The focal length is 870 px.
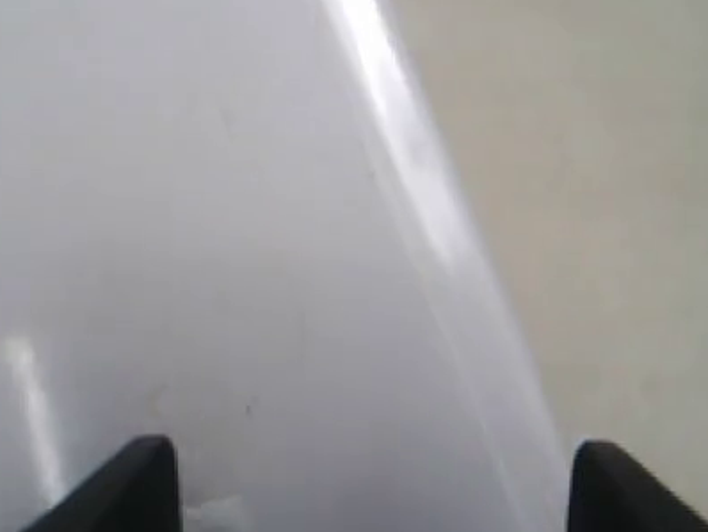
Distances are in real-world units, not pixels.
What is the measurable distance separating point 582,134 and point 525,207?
0.167 feet

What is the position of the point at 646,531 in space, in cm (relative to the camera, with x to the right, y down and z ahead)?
(3.0, 2.8, 9.1)

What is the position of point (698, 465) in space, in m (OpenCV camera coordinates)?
(0.123, 0.071, 0.314)

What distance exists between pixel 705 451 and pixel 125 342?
0.238 metres

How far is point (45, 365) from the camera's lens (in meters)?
0.149

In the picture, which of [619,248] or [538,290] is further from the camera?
[619,248]

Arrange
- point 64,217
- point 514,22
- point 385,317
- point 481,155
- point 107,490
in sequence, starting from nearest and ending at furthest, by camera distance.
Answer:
point 107,490
point 64,217
point 385,317
point 481,155
point 514,22

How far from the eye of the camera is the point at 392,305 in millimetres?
215

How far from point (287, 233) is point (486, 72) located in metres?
0.105

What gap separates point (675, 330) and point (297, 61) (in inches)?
7.45

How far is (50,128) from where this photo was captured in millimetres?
158

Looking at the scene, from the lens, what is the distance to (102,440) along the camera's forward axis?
0.154 metres

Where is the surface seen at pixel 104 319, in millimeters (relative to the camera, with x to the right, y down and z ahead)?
(-45, 10, 159)

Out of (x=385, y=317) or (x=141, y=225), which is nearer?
(x=141, y=225)

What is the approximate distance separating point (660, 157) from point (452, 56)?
5.03 inches

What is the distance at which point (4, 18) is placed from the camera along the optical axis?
15.6 centimetres

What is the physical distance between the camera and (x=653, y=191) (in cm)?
33.3

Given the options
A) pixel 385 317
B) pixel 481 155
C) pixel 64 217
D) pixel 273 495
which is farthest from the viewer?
pixel 481 155

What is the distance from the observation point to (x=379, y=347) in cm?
20.9

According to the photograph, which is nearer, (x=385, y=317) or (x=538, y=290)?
(x=385, y=317)

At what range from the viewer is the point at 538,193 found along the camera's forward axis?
276mm

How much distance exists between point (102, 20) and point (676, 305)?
0.786ft

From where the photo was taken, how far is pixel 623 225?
1.019ft
